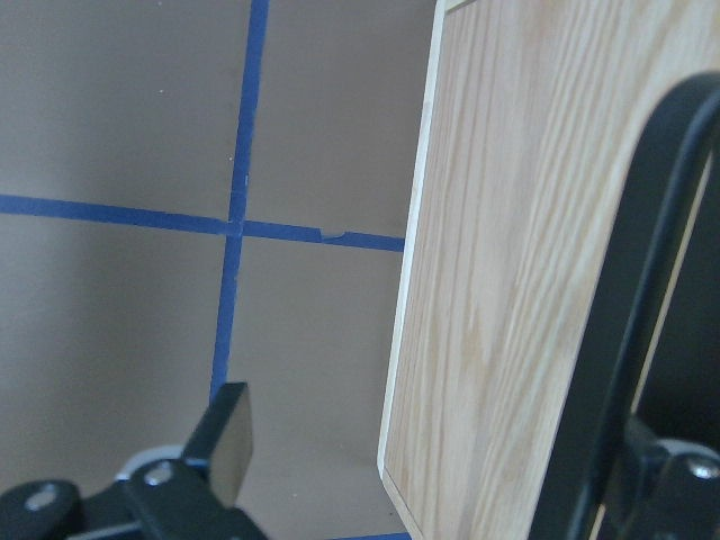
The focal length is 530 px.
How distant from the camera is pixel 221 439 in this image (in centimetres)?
11.5

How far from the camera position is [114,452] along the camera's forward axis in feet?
1.11

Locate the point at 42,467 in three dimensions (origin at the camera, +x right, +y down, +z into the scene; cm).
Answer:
(-20.4, 12.4, 32.7)

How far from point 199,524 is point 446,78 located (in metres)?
0.28

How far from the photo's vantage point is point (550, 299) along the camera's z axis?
20.7 centimetres

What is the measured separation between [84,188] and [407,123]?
0.646 ft

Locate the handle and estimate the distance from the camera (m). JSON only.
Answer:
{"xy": [630, 315], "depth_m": 0.104}

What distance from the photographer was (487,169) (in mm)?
258

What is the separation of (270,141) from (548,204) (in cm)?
17.8

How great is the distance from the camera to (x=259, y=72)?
30.8 cm

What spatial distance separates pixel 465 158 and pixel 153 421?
25.4cm

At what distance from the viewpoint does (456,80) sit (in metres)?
0.30

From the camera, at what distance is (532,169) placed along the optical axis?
0.729 ft

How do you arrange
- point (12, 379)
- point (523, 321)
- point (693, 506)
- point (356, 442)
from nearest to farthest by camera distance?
point (693, 506) < point (523, 321) < point (12, 379) < point (356, 442)

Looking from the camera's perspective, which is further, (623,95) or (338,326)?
(338,326)

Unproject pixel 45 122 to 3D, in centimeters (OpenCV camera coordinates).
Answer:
(-17.5, -7.9, 28.3)

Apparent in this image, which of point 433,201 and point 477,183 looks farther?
point 433,201

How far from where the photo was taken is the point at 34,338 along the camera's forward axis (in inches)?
12.10
